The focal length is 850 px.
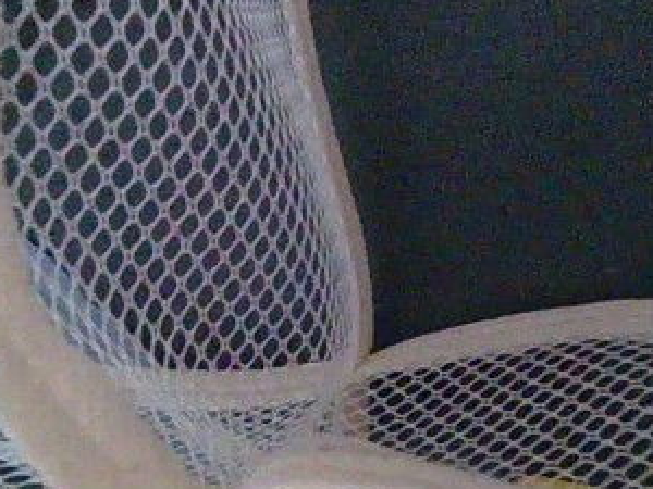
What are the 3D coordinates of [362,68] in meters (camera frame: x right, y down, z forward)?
(0.006, -0.028, 0.134)

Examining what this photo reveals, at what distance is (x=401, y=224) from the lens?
0.448 feet

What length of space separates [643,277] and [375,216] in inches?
1.74

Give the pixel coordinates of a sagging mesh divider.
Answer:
(114, 166)

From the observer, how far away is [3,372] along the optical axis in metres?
0.063

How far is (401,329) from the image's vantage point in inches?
5.43

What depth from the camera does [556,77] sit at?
12.9 cm

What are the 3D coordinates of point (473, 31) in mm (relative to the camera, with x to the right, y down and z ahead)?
(23, -33, 130)

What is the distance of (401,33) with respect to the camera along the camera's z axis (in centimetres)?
13.2

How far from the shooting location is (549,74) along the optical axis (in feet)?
0.423

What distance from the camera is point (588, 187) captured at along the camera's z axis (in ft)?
0.432

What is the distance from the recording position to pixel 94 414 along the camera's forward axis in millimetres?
66

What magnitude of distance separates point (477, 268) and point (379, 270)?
0.016 m
